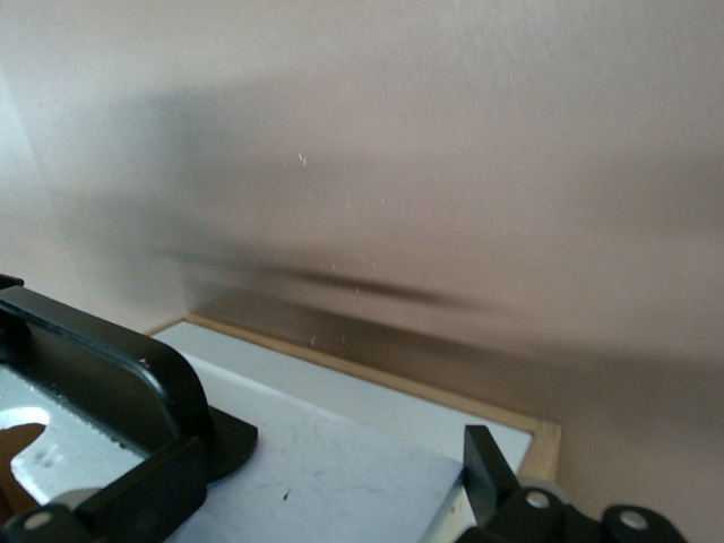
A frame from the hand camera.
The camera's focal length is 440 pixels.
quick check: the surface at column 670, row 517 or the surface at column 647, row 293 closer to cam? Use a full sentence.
Weighing the surface at column 670, row 517 against the surface at column 647, row 293 for camera distance, the nearer is the surface at column 647, row 293.
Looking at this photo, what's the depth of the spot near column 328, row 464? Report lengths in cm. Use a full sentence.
The spot near column 328, row 464 appears at a camera distance of 14.2 cm.
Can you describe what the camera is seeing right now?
A plain, smooth beige-grey surface with a few small white specks fills most of the view. Below it is a flat white board with wood-coloured edging, with a pale flat piece in front of it. Black gripper parts with round metal fasteners show along the bottom, and a black curved part is at the left.
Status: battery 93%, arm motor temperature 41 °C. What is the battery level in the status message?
93%
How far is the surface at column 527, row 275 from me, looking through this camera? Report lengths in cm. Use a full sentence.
The distance between the lens and the surface at column 527, row 275 is 21.8 cm.
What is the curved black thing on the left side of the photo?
A black handle
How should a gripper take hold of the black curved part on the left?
Close the fingers around the middle of its raised bar and keep a steady grip.
